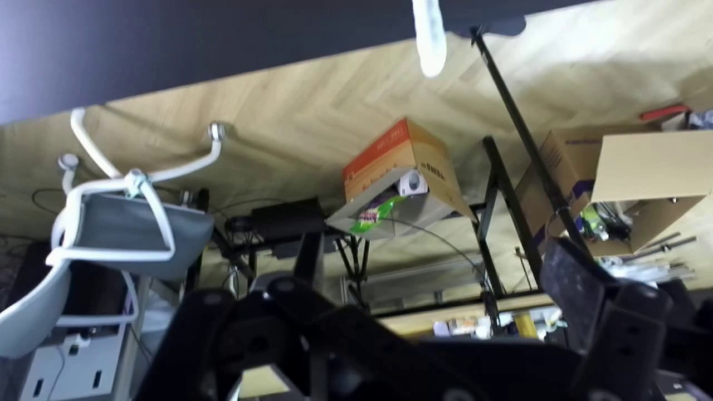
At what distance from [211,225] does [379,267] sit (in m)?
1.56

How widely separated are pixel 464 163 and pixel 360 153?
1.787ft

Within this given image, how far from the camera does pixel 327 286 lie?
3.01m

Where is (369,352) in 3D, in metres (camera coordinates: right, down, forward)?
(0.002, 0.030, 0.083)

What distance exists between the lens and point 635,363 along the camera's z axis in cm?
8.0

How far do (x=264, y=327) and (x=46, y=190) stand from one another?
2.20 metres

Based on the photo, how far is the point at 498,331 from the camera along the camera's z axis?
1.44 metres

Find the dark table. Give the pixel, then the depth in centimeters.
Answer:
(167, 50), 56.1 centimeters

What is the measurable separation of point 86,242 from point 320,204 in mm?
1099

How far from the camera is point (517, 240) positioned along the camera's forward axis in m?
2.74

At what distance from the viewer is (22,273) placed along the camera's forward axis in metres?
2.05

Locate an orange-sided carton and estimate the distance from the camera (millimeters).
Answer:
(385, 153), 1729 millimeters

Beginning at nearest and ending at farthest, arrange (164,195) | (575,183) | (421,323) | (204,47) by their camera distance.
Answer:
1. (204,47)
2. (421,323)
3. (575,183)
4. (164,195)

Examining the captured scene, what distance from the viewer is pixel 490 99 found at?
67.26 inches

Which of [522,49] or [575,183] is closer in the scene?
[522,49]

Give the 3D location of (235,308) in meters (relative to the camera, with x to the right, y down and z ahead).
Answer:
(-0.032, 0.028, 0.108)

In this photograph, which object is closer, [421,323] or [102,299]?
[421,323]

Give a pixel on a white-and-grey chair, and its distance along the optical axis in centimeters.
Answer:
(122, 225), 135.5 centimeters

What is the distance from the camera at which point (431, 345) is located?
0.307 ft

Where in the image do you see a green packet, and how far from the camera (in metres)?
(372, 215), 1.739 metres

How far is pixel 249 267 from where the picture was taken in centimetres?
236.5
